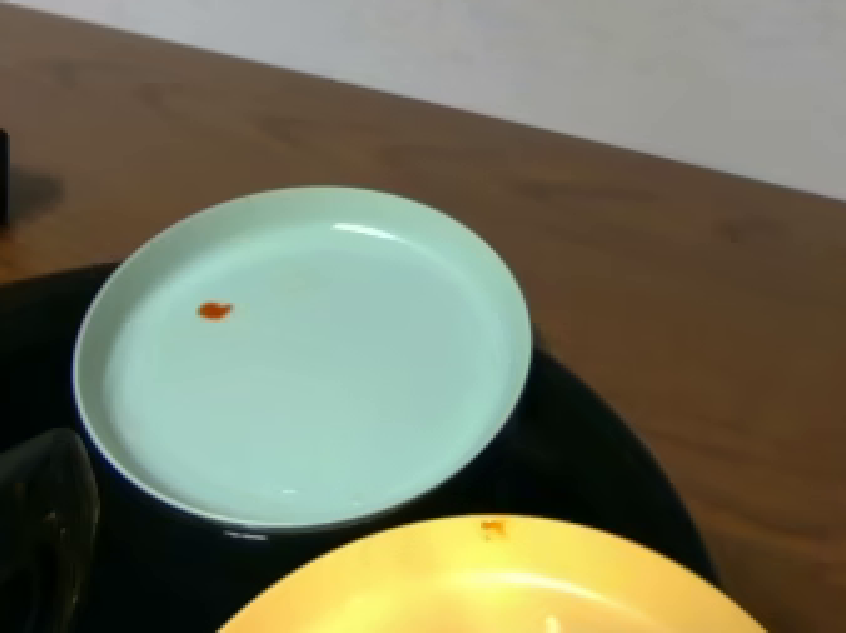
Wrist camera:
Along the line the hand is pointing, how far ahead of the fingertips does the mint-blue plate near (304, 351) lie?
222 mm or so.
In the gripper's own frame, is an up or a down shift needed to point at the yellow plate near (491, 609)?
You'd move down.
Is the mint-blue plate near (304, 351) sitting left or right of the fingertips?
Looks like left.
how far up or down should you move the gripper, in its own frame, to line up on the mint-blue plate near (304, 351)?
It's 131 mm down in the gripper's frame.
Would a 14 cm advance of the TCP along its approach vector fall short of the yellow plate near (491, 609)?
no
